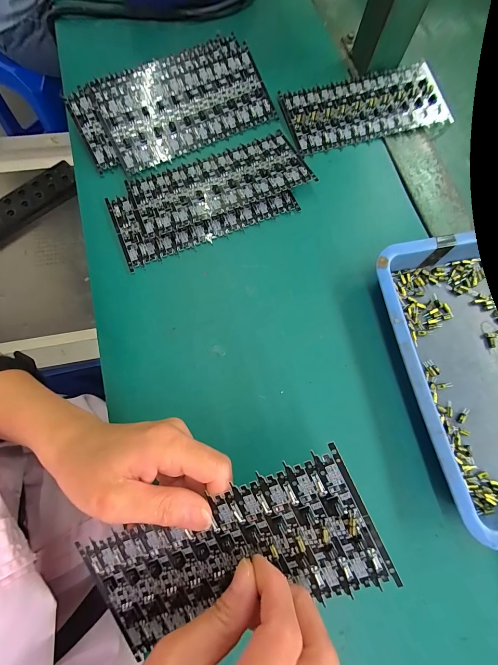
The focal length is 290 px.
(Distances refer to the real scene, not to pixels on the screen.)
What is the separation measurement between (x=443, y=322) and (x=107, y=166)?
0.34m

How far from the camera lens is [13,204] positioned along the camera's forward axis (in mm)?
478

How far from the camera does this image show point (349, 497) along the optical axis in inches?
5.81

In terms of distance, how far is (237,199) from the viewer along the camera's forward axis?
264 millimetres

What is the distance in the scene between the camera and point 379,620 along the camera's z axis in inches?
7.52

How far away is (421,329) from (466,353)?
40 mm

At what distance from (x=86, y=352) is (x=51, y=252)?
7.73 inches

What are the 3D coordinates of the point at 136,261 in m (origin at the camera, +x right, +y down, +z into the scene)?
(-0.099, -0.063, 0.256)

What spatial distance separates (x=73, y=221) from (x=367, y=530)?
571 mm

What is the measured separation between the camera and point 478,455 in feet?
0.71

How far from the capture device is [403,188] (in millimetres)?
286

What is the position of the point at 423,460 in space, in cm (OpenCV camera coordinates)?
(13.1, 9.6, 21.8)

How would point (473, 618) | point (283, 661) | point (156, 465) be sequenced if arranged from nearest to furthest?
point (283, 661) → point (156, 465) → point (473, 618)

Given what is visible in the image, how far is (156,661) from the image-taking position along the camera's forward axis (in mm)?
123

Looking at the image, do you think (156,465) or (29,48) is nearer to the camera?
(156,465)

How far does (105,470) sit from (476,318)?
0.965 ft

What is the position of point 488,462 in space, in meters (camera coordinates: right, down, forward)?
(0.177, 0.096, 0.214)

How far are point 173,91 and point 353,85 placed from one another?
0.614 ft

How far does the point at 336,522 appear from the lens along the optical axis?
5.90 inches

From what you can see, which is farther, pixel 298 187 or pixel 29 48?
pixel 29 48

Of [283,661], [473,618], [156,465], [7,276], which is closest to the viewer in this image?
[283,661]

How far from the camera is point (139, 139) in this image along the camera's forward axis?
0.28 m

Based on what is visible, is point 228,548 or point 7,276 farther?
point 7,276
